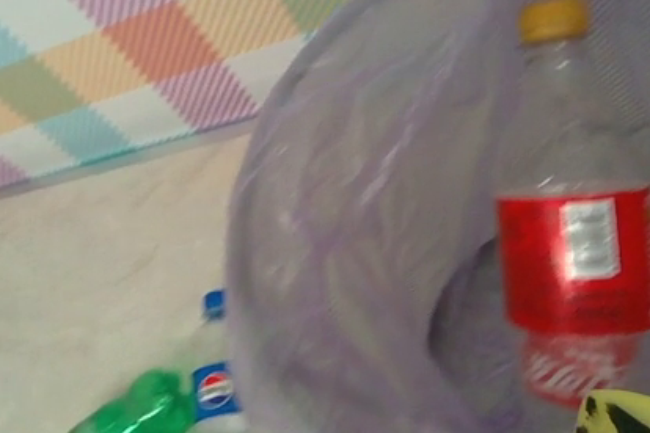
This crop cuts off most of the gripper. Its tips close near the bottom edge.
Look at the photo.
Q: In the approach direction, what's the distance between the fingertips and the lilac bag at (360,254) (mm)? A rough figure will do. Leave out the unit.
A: 185
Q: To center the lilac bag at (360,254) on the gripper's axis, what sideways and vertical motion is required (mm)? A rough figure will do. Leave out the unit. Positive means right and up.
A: (47, -85)
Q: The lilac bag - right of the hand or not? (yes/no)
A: Yes
